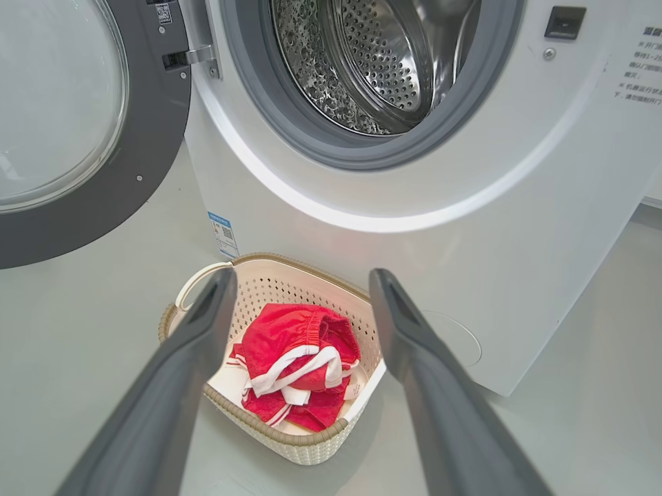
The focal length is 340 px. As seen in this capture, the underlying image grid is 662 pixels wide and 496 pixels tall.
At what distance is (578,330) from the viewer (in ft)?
2.047

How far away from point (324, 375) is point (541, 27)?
1.295 ft

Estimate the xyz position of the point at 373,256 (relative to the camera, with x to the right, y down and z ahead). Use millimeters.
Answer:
(54, 10, 464)

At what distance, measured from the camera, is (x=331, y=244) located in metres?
0.495

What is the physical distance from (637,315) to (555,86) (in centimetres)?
58.0

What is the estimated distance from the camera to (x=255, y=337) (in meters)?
0.432

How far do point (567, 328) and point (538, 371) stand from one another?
12.2 centimetres

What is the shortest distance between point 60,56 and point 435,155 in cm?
39.6

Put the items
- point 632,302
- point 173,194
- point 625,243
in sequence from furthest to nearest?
point 173,194 > point 625,243 > point 632,302

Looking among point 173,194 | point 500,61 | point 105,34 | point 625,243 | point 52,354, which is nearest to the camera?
point 500,61

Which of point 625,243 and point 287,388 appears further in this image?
point 625,243

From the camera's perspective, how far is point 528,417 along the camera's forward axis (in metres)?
0.500

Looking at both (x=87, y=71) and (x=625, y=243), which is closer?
(x=87, y=71)

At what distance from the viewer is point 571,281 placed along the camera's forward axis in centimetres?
34.9

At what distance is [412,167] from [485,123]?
0.083 m

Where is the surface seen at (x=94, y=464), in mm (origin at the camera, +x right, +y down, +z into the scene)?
(-38, 35, 48)

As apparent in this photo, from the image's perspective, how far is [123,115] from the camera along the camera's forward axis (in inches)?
15.15

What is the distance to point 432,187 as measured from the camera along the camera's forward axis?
1.276 feet

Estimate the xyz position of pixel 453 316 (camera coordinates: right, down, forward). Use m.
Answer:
(0.155, 0.087, 0.452)

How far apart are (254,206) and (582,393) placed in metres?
0.578

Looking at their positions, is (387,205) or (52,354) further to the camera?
(52,354)

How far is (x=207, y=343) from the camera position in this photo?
0.078m

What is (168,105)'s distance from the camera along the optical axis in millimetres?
424
